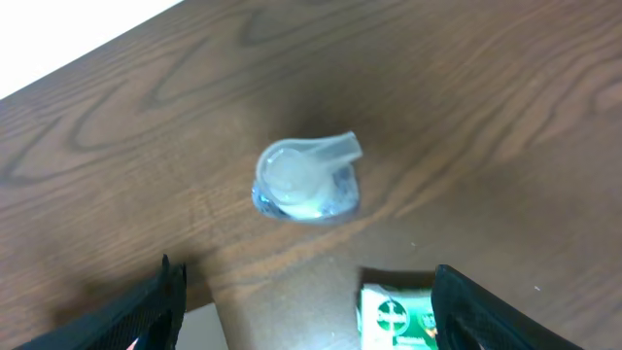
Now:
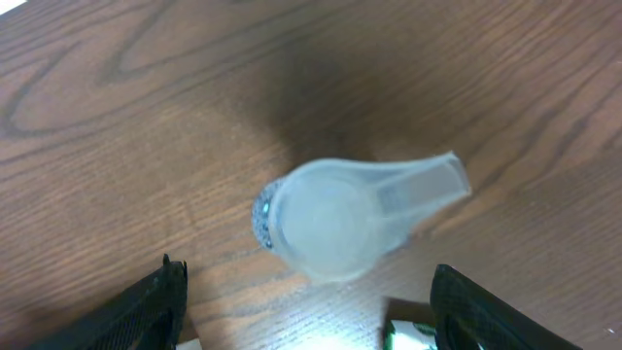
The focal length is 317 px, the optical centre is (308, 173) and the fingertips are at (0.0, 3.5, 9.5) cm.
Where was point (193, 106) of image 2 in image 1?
[211, 125]
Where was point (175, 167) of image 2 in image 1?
[197, 171]
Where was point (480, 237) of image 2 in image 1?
[432, 218]
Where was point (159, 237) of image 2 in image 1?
[185, 225]
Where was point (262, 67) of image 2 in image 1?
[263, 94]
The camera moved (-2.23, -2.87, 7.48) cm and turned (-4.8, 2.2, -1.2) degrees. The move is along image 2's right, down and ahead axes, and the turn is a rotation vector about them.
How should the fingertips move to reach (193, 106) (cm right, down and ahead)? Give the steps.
Same point in image 1: (211, 125)
Lens distortion: small, but the shift is too small to rely on once the turn is undone
Depth ≈ 27.0 cm
Right of the camera = (x - centre x) · depth / focal length = (193 - 308) · 27.0 / 317 = -9.8 cm
Down from the camera = (y - centre y) · depth / focal length = (106 - 173) · 27.0 / 317 = -5.7 cm
Offset = (right, down, depth) - fingertips = (-9.8, -5.7, 27.0) - (0.0, 3.5, 9.5) = (-9.8, -9.2, 17.5) cm
Is that point where the fingertips would close? no
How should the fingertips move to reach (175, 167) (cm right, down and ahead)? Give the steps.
Same point in image 1: (197, 171)
Lens distortion: small
Without the rotation = (197, 171) rotated by (4.8, -2.2, 1.2) degrees = (183, 142)
Parallax in y = 142 - 167 = -25 px
Pixels from centre = 142 - 173 = -31 px
Depth = (focal length · move down - pixels from centre · move ahead) / parallax = (317 · (-2.87) - (-31) · 7.48) / (-25) = (-909.79 - (-231.88)) / (-25) = -677.91 / (-25) = 27.1 cm
Right of the camera = (x - centre x) · depth / focal length = (175 - 308) · 27.1 / 317 = -11.4 cm
Down from the camera = (y - centre y) · depth / focal length = (167 - 173) · 27.1 / 317 = -0.5 cm
Offset = (right, down, depth) - fingertips = (-11.4, -0.5, 27.1) - (0.0, 3.5, 9.5) = (-11.4, -4.0, 17.6) cm
Is that point where the fingertips would close? no
